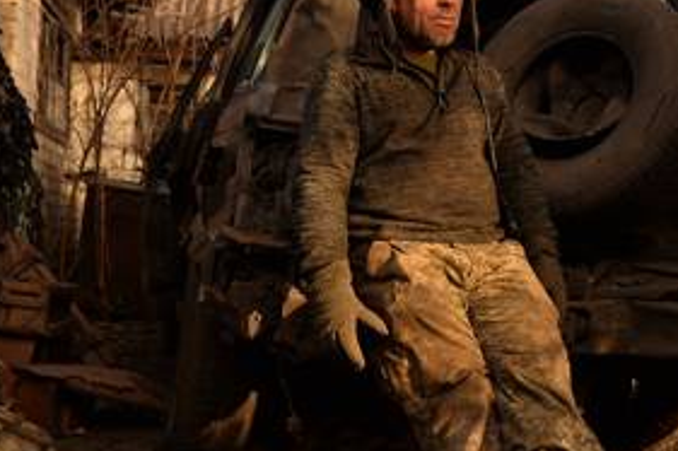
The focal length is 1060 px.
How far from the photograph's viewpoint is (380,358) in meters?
2.98

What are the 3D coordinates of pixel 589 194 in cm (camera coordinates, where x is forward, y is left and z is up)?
(381, -92, 11)

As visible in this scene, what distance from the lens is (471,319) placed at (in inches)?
118

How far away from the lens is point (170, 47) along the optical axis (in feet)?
43.2

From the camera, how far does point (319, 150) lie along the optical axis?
315cm

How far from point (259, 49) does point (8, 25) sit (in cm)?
536

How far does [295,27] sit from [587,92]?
1.23m

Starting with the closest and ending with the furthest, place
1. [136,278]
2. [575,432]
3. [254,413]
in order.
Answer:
[575,432], [254,413], [136,278]

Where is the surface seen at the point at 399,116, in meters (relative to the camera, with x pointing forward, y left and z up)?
(3.26, -0.19, 0.34)

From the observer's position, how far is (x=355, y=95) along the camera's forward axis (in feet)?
10.7

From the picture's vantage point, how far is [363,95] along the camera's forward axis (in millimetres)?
3258

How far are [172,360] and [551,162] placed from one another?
11.4 ft

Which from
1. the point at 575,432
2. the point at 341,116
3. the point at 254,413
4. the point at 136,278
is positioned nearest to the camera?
the point at 575,432

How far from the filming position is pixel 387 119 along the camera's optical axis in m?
3.26

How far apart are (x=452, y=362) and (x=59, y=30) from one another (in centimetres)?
1007

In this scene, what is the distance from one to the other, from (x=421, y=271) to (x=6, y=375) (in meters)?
2.94

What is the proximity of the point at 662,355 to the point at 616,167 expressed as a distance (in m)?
0.75

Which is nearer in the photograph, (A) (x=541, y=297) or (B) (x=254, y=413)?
(A) (x=541, y=297)

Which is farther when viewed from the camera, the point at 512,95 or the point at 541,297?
the point at 512,95

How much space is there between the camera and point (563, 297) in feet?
10.6

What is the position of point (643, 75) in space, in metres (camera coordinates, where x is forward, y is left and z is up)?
(3.84, -1.13, 0.56)

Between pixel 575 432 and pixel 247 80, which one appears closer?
pixel 575 432

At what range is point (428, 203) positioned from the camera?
126 inches
